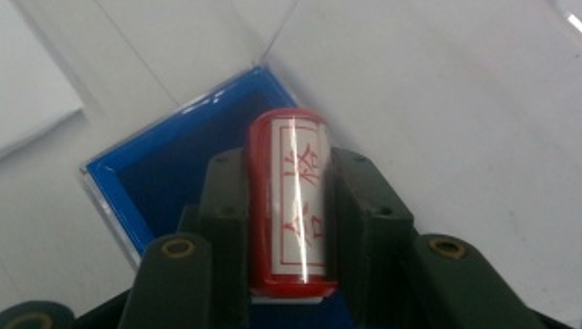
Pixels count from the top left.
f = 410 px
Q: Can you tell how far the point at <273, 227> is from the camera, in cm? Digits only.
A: 9.1
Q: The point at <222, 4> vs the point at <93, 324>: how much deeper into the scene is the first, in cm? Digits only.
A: 13.7
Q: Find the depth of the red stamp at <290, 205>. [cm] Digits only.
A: 9.3
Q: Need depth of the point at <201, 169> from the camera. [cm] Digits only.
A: 15.4
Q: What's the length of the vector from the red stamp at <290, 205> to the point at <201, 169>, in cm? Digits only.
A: 7.1
